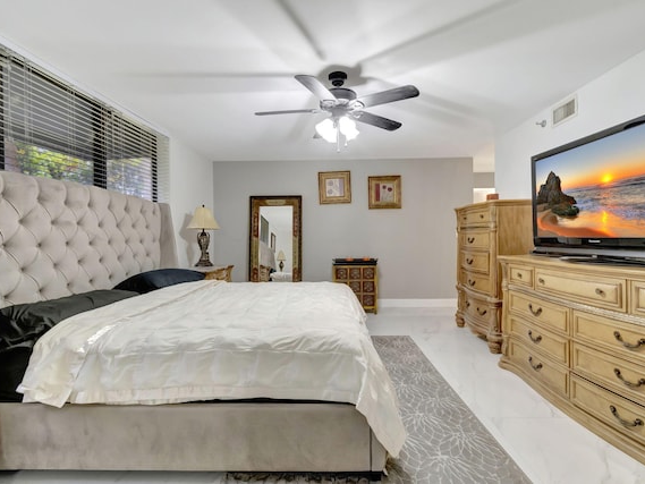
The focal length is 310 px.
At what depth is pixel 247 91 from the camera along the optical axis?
2.52 metres

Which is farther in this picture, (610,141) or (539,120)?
(539,120)

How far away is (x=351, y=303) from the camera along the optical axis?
221 cm

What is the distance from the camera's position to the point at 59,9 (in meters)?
1.63

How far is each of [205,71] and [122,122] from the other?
1.22 m

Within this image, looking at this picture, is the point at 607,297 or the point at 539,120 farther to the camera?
the point at 539,120

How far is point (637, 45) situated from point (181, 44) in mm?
2880

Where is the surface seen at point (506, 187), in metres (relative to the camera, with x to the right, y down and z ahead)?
(2.17, -0.64, 3.53)

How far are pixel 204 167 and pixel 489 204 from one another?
150 inches

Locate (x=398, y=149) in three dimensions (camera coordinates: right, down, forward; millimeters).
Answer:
(1059, -1286, 4201)

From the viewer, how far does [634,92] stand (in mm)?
2029

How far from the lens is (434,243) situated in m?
4.70

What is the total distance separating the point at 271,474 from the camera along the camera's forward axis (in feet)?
4.73

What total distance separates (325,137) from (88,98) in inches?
75.4

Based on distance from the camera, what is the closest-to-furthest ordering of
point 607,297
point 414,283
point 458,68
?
point 607,297
point 458,68
point 414,283

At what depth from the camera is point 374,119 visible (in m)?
2.44

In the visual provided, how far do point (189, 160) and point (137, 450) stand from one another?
3528mm

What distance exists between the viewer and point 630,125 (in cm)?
175

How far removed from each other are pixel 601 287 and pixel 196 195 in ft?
14.2

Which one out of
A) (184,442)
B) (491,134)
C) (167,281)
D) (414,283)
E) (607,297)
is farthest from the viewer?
(414,283)

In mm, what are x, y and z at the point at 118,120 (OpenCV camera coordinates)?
(-1848, -1103, 2845)

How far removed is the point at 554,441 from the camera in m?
1.61

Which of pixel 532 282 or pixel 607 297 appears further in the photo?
pixel 532 282
